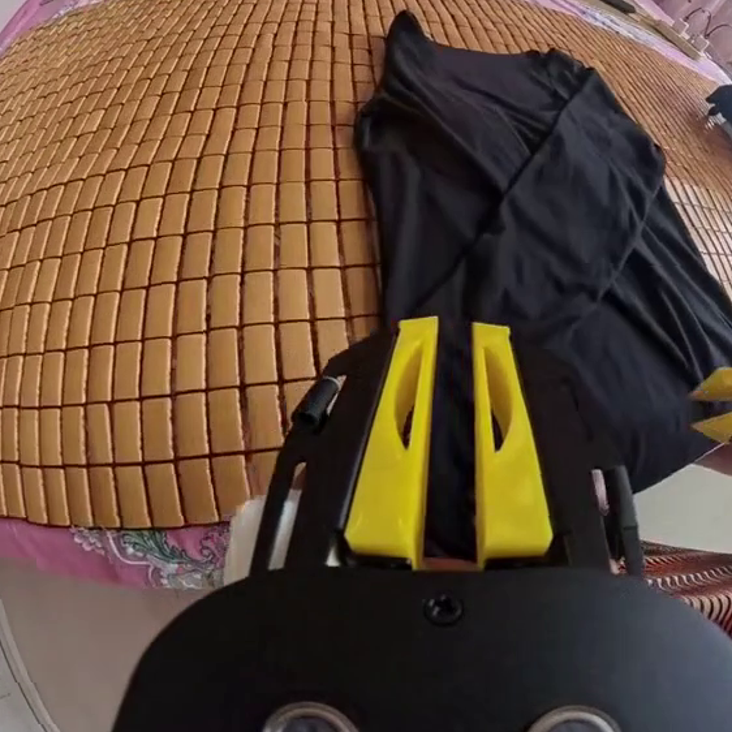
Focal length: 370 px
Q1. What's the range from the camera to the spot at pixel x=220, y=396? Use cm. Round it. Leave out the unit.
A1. 27

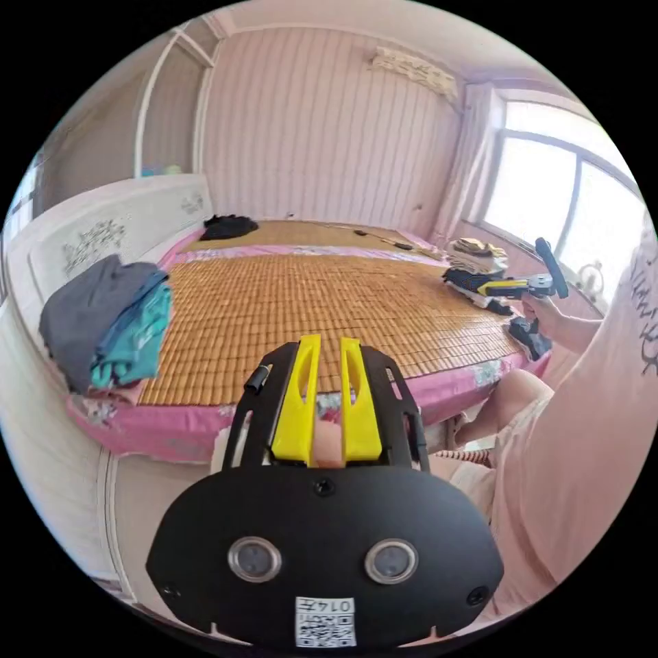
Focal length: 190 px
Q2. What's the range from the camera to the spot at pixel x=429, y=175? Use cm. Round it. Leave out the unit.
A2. 181

